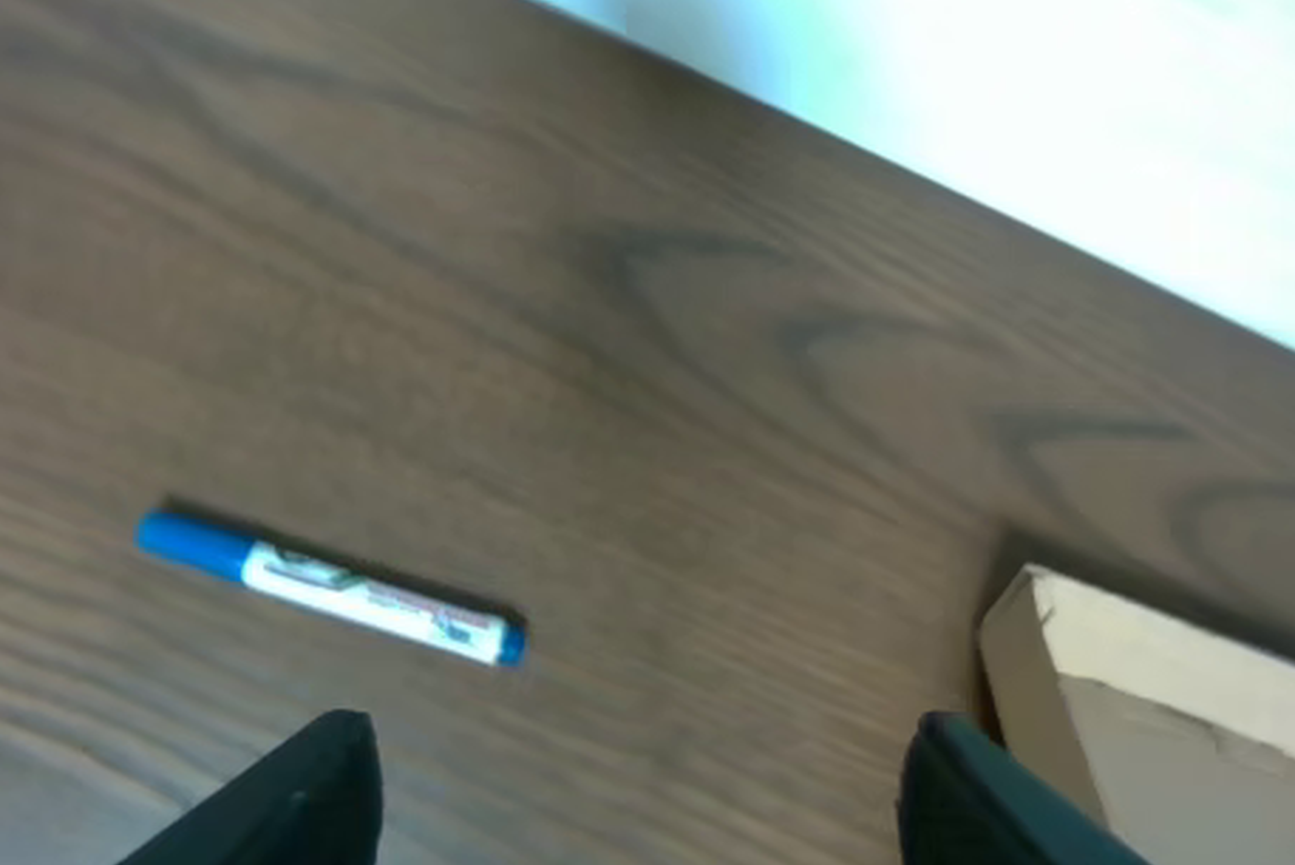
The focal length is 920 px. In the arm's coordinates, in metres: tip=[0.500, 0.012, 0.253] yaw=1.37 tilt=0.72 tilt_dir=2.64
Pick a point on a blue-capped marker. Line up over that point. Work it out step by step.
Blue-capped marker: at (182, 537)
Spot straight below the gripper: (456, 678)
Error right in the image ~ -0.097 m
Error up in the image ~ 0.048 m
Image right, in the arm's axes = (cos(yaw), sin(yaw)) = (cos(1.37), sin(1.37)) = (0.199, 0.980)
Image up, in the arm's axes = (-sin(yaw), cos(yaw)) = (-0.980, 0.199)
Move = error right * image right + error up * image up = -0.097 * (0.199, 0.980) + 0.048 * (-0.980, 0.199) = (-0.066, -0.086) m
Goal = tip + move = (0.500, 0.012) + (-0.066, -0.086) = (0.434, -0.074) m
Length of the move = sqrt((-0.066)**2 + (-0.086)**2) = 0.108 m
Lined up before moving (within 0.02 m)? 0.108 >= 0.02, so no
